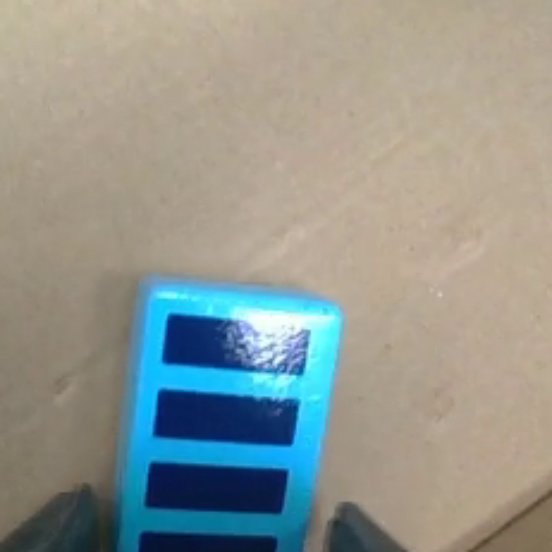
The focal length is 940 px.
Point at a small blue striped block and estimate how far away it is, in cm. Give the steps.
Location: (230, 362)
Edge pixels: (120, 463), (313, 485)
Size in the image = sqrt((313 - 120)^2 + (485 - 463)^2) = 194 px
Physical size ≈ 2.9 cm
Depth = focal length * physical size / size in the image = 940 * 2.9 / 194 = 14.1 cm
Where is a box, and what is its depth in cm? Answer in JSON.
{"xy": [443, 75], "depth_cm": 14.6}
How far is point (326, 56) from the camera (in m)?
0.14
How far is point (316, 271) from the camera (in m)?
0.15
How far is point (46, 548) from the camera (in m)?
0.12
